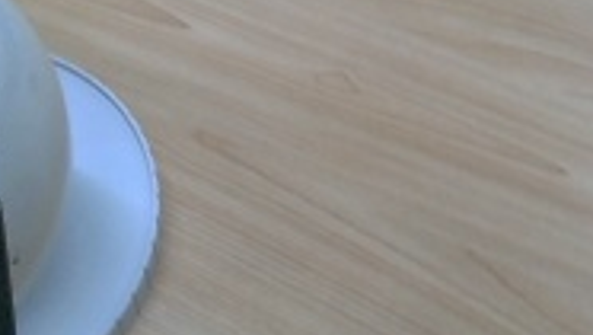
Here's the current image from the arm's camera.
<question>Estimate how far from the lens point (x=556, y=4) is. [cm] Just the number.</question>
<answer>36.2</answer>
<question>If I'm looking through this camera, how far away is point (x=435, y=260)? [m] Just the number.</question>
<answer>0.261</answer>
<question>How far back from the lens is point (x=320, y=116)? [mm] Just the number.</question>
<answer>297</answer>
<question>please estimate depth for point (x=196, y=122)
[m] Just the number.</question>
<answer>0.287</answer>
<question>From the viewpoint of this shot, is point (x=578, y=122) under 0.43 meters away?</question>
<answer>yes</answer>
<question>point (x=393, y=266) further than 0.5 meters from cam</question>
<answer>no</answer>
